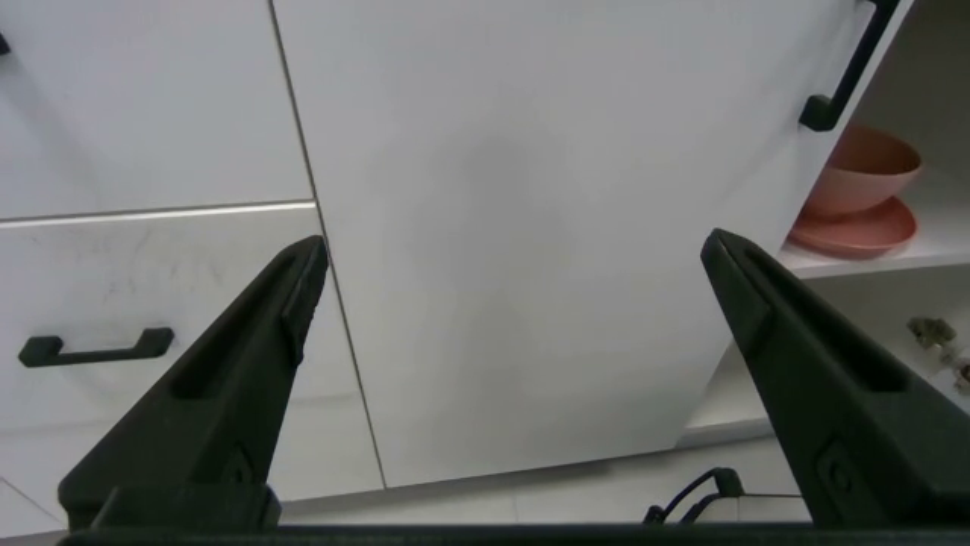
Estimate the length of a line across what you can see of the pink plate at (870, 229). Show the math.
Real span ≈ 13.4 cm
Edge pixels: (794, 244), (915, 221)
Span in the image = √((915 - 794)² + (244 - 221)²) = 123 px
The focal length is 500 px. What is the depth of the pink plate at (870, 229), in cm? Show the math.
Depth = focal length · real span / span in the image = 500 · 13.4 / 123 = 54.5 cm
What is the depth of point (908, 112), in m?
0.687
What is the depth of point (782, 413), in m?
0.098
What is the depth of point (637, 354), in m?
0.500
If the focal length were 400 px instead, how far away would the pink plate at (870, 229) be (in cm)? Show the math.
Depth = focal length · real span / span in the image = 400 · 13.4 / 123 = 43.6 cm
